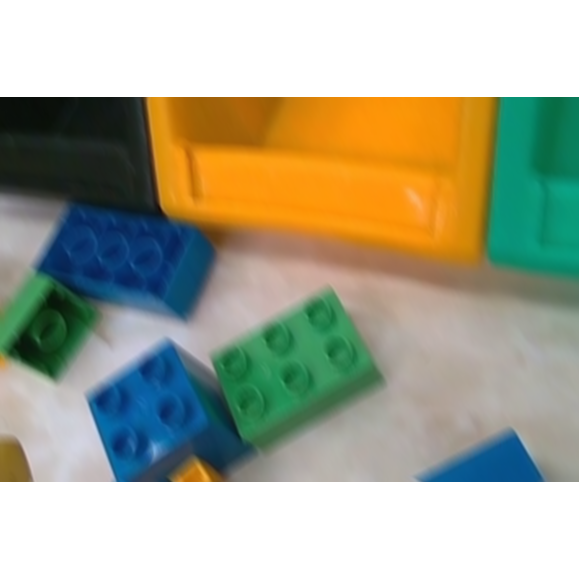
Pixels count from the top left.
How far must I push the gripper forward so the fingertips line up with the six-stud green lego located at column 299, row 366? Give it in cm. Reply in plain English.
9.6 cm in the pointing direction.

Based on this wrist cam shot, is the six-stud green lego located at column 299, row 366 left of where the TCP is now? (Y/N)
Y

